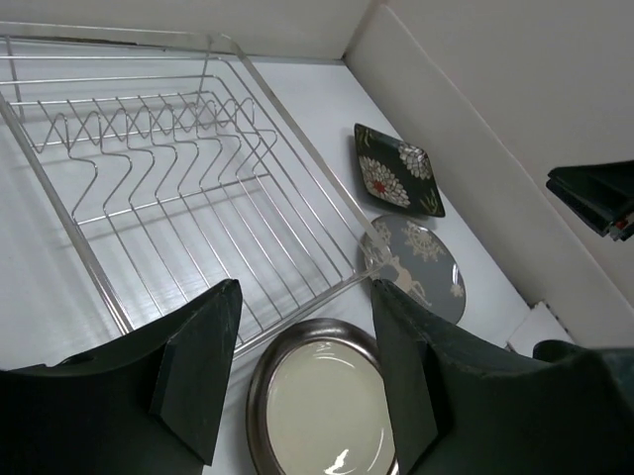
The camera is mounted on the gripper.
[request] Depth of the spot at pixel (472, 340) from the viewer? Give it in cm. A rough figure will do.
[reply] Approximately 8 cm.
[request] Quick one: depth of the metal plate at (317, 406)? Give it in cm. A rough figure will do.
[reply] It's about 44 cm away.
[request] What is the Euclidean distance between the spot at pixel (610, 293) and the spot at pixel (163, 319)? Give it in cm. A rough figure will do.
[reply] About 87 cm apart.
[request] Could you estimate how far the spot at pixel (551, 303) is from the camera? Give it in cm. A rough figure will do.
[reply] It's roughly 81 cm from the lens.
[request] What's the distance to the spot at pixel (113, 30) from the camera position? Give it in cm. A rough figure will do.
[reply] 58 cm from the camera.
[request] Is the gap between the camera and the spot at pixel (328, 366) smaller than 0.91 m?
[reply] Yep.
